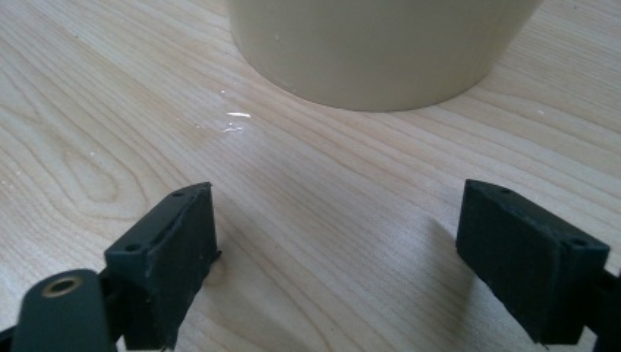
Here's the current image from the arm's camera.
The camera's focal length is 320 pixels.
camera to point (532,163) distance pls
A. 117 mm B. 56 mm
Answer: A.
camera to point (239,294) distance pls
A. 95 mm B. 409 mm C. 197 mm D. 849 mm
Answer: A.
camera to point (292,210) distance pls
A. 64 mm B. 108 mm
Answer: B.
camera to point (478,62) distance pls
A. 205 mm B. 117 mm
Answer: B.
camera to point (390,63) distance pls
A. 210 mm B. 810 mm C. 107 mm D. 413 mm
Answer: C.
